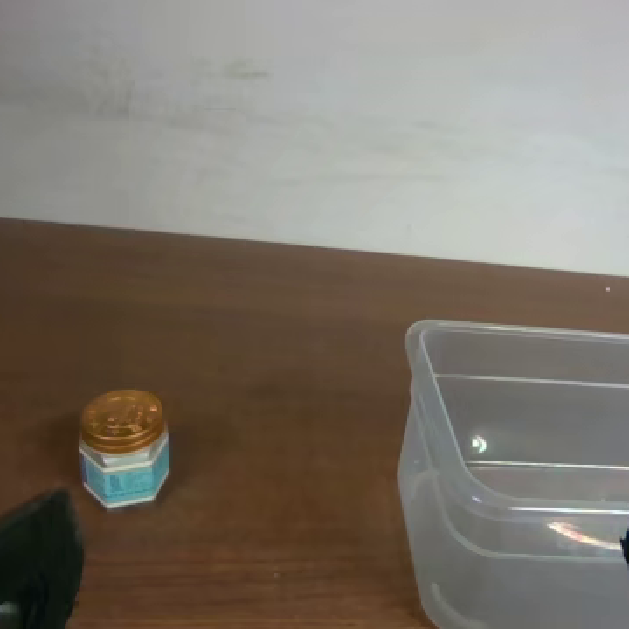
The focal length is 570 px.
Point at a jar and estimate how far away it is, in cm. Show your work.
Location: (123, 428)
Edge pixels: (124, 390), (124, 505)
Span in the image = 505 − 390 = 115 px
Physical span ≈ 5.9 cm
Depth = focal length × physical span / span in the image = 570 × 5.9 / 115 = 29.2 cm
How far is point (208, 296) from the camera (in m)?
0.502
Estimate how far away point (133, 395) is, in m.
0.294
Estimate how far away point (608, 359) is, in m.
0.334
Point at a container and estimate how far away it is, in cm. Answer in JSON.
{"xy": [561, 416], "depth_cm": 35.2}
